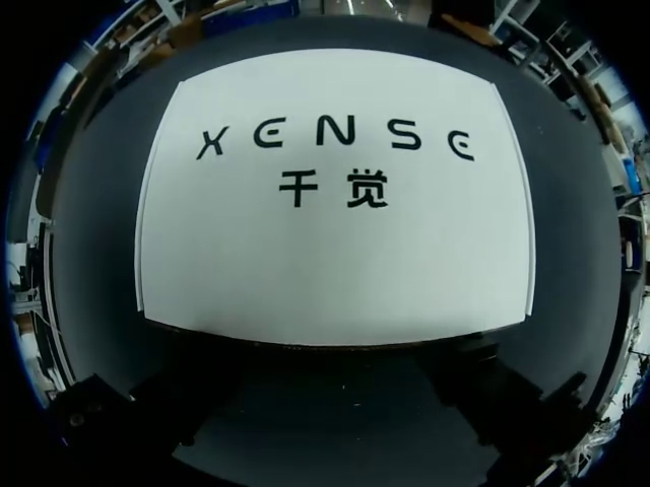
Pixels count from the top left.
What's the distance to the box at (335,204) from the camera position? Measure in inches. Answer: Approximately 3.3 in.
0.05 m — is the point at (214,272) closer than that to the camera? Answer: No.
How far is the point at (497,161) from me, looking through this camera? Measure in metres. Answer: Approximately 0.082 m.
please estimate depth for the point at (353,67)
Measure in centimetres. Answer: Approximately 8.9 cm.
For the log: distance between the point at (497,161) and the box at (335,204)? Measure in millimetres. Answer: Approximately 91 mm.
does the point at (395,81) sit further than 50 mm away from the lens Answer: Yes.
